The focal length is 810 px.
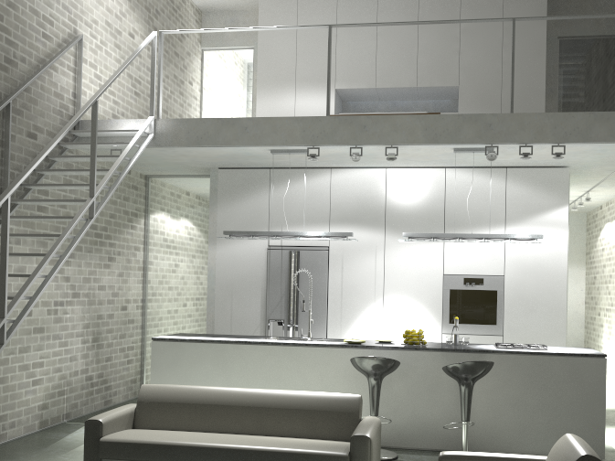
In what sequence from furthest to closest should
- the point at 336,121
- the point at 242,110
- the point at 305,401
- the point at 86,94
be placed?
1. the point at 242,110
2. the point at 86,94
3. the point at 336,121
4. the point at 305,401

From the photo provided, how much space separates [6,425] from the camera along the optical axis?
750 centimetres

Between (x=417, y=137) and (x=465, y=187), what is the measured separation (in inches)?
63.8

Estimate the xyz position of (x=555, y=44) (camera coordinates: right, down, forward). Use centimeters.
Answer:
(373, -280, 1246)

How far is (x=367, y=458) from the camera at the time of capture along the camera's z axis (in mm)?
5425

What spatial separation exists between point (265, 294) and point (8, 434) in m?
3.54

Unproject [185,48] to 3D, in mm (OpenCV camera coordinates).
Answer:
(-1888, -2802, 12626)

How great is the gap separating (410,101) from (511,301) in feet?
14.5

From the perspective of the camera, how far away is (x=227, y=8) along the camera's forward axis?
13.3 m

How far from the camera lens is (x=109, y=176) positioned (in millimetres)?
7607

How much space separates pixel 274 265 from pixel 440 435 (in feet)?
10.5

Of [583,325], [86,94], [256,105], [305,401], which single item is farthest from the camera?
[583,325]

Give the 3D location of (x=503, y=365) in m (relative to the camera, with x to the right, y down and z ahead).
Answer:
(1.84, 1.26, 7.58)

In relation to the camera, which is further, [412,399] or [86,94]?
[86,94]

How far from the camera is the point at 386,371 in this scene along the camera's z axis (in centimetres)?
722

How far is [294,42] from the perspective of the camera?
40.5 ft

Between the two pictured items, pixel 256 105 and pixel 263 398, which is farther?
pixel 256 105

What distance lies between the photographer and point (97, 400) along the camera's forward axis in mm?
9474

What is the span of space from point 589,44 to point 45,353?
9073 millimetres

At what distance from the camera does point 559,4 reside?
12.5 metres

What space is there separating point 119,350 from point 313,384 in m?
3.32

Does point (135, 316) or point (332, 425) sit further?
point (135, 316)

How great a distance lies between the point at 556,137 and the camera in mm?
8045
